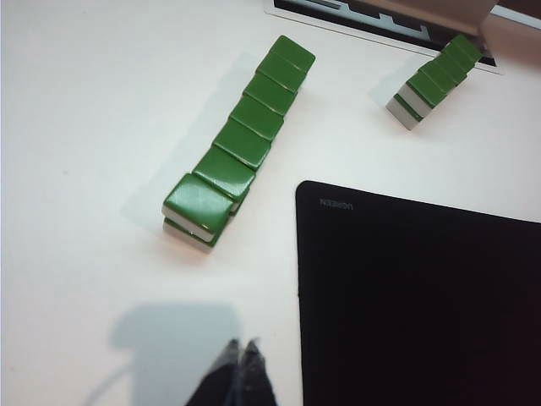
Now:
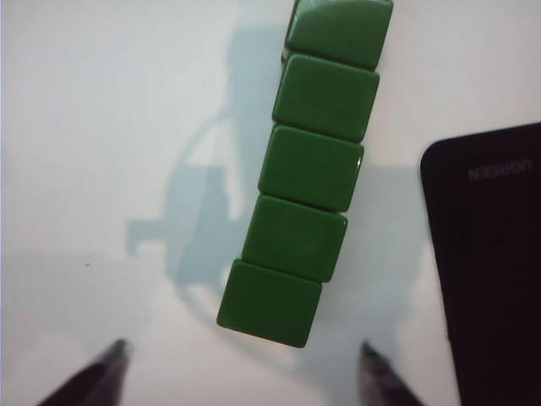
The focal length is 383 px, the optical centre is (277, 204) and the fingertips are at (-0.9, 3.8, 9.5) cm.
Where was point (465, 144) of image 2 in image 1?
[320, 186]
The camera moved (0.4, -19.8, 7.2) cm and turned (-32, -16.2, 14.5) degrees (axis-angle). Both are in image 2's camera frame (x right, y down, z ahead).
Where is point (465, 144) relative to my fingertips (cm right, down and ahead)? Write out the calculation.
In image 1: (320, 186)
Lens distortion: small
With the camera's turn undone = (320, 186) rotated by (32, 16.2, -14.5) degrees = (422, -106)
Shift in y = -106 - 144 = -250 px
Pixels from centre = -106 - 204 = -310 px
Depth = (focal length * move down - pixels from centre * move ahead) / shift = (383 * (-19.8) - (-310) * 7.2) / (-250) = (-7583.4 - (-2232)) / (-250) = -5351.4 / (-250) = 21.4 cm
Right of the camera = (x - centre x) * depth / focal length = (465 - 277) * 21.4 / 383 = 10.5 cm
Down from the camera = (y - centre y) * depth / focal length = (144 - 204) * 21.4 / 383 = -3.4 cm
Offset = (right, down, depth) - fingertips = (10.5, -3.4, 21.4) - (-0.9, 3.8, 9.5) = (11.4, -7.2, 11.9) cm
Between the fingers? no
